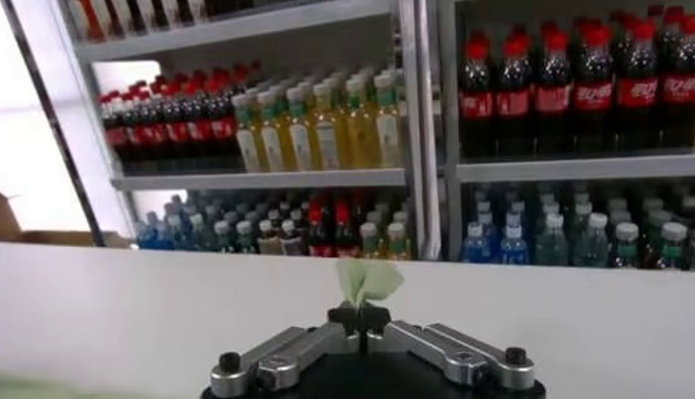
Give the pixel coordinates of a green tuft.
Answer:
(369, 281)

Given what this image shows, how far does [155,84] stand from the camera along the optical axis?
4.047ft

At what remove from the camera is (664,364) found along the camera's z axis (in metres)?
0.284

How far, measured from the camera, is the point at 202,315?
1.360ft

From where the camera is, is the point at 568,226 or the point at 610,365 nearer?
the point at 610,365

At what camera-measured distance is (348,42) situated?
4.029ft

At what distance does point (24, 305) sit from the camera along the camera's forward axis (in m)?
0.487

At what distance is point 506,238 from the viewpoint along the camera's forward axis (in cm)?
94.9

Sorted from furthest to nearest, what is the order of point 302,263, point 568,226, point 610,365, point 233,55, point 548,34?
point 233,55
point 568,226
point 548,34
point 302,263
point 610,365

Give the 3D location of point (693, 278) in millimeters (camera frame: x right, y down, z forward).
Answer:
(289, 67, 359)

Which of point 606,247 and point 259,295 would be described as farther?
point 606,247

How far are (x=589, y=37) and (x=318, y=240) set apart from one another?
71.3 cm

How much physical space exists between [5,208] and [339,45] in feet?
7.437

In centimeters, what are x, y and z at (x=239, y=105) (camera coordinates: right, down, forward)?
(-26.1, -22.6, 106.4)

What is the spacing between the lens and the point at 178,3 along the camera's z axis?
105.2cm

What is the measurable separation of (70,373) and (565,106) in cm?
87.1

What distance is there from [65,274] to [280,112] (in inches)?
24.79

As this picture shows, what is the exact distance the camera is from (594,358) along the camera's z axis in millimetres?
296
